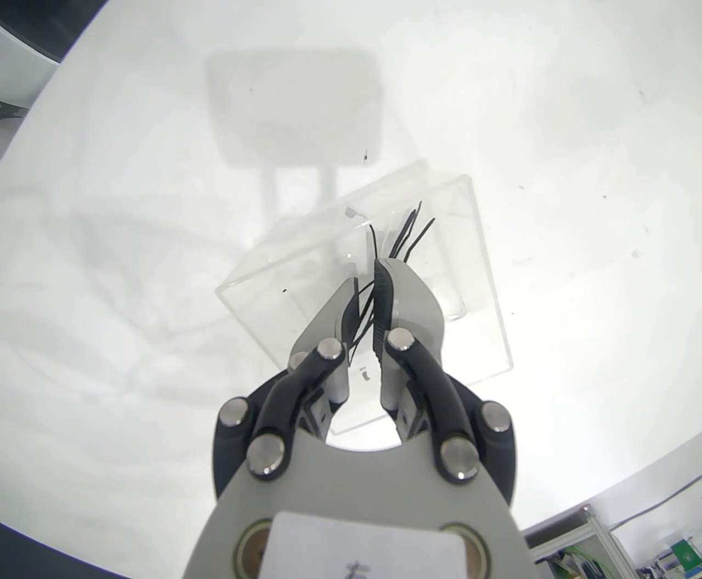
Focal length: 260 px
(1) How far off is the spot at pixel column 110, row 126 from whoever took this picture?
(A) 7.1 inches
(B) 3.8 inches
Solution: B
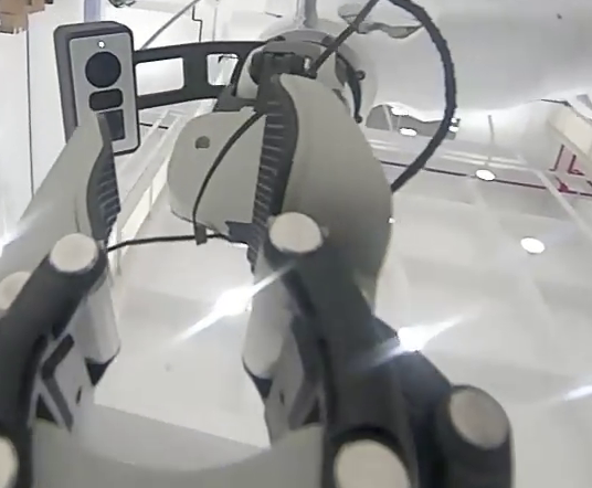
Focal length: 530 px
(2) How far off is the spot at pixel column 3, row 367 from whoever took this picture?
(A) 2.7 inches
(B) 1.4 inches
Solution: A
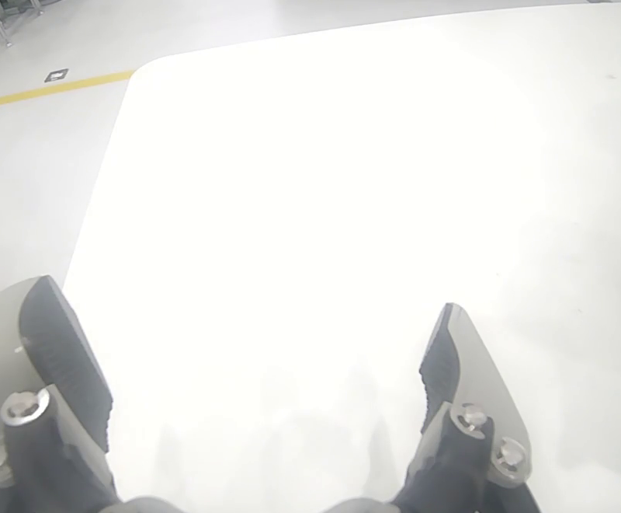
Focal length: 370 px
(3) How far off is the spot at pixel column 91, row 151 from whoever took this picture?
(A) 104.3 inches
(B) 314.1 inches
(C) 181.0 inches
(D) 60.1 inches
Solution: D
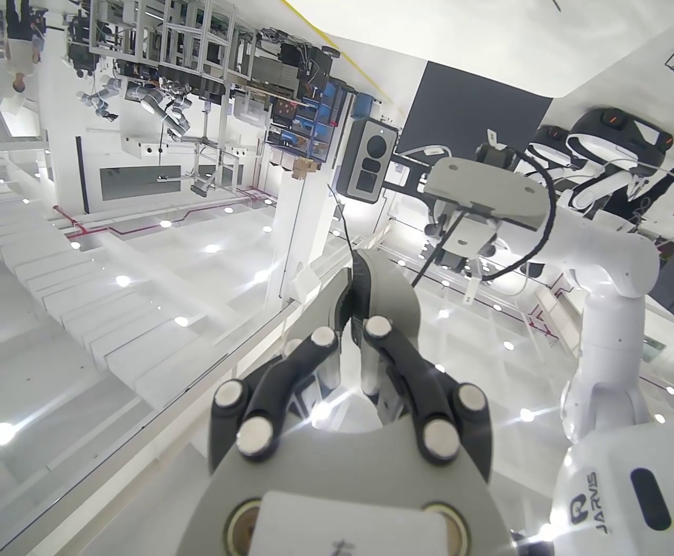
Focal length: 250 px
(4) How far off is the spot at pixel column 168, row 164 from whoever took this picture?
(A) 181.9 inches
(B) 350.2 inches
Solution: A
